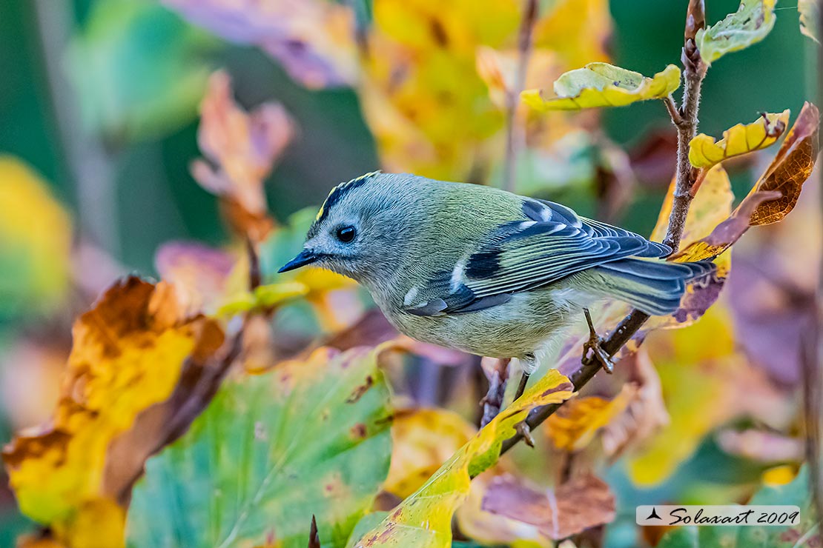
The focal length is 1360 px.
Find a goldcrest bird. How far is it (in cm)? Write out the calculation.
Position in the image: (484, 264)
Opposite edges: (306, 238), (681, 293)
Span in the image = √((681 - 306)² + (293 - 238)²) = 379 px
True span ≈ 7.4 cm
Distance = focal length × true span / span in the image = 1360 × 7.4 / 379 = 26.6 cm
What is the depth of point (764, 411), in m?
0.30
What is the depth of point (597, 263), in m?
0.24
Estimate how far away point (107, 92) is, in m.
0.39
